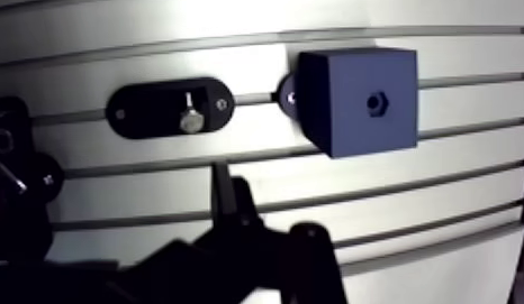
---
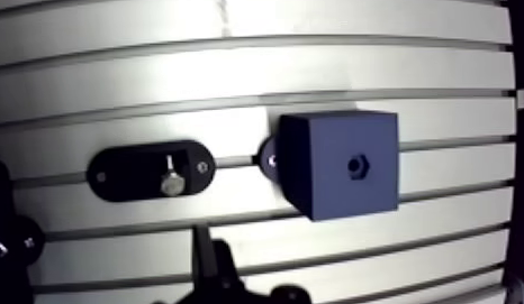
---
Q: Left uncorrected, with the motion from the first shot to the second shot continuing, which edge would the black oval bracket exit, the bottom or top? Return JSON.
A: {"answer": "bottom"}
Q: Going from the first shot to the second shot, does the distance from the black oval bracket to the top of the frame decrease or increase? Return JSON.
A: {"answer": "increase"}
